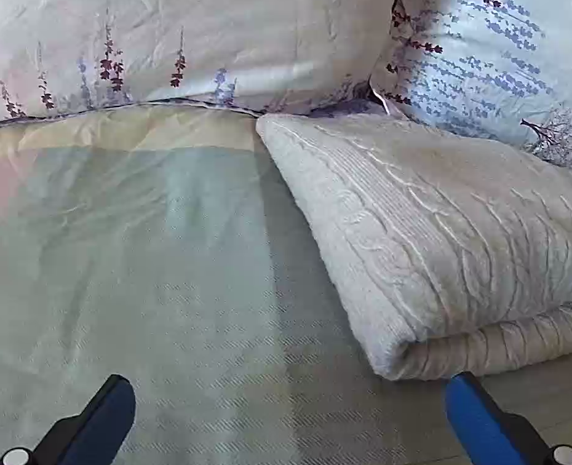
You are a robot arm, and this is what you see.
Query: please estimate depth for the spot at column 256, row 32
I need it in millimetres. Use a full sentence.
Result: The range from the camera to the spot at column 256, row 32 is 264 mm.
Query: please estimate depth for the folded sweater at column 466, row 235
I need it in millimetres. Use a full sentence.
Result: The range from the camera to the folded sweater at column 466, row 235 is 142 mm.
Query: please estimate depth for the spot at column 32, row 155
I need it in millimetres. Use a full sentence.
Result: The range from the camera to the spot at column 32, row 155 is 232 mm.
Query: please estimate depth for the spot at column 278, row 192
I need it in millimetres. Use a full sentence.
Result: The range from the camera to the spot at column 278, row 192 is 228 mm.
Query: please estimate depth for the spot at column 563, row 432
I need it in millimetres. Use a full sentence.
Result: The range from the camera to the spot at column 563, row 432 is 120 mm.
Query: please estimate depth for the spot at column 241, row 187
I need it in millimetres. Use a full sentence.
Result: The range from the camera to the spot at column 241, row 187 is 224 mm.
